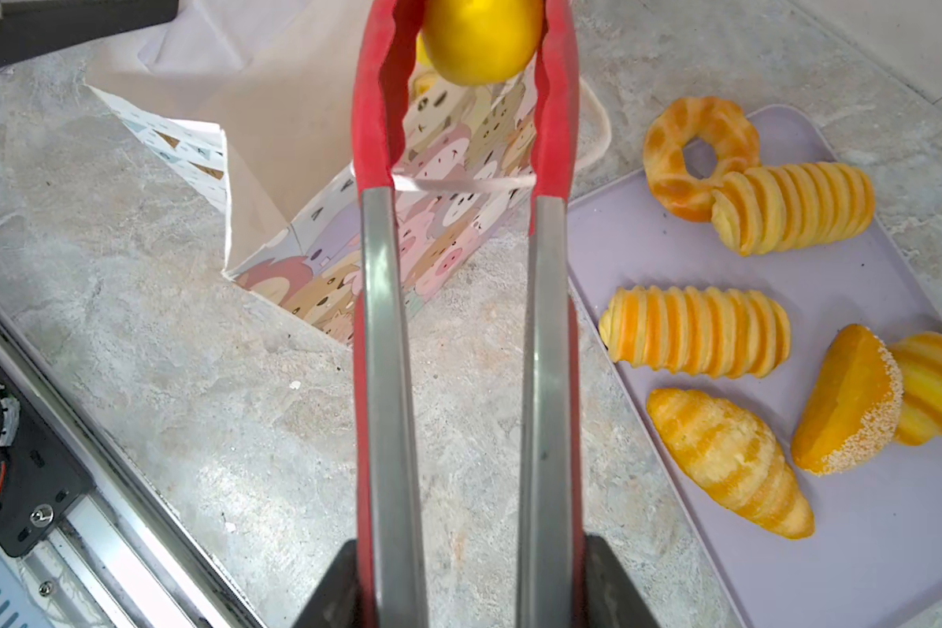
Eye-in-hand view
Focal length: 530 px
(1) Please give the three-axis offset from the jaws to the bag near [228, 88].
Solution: Left: 0.119 m; up: 0.042 m; forward: 0.216 m.
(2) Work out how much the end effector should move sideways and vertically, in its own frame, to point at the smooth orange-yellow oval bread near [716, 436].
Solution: Right: 0.185 m; down: 0.193 m.
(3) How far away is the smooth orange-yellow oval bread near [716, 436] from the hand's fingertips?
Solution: 0.355 m.
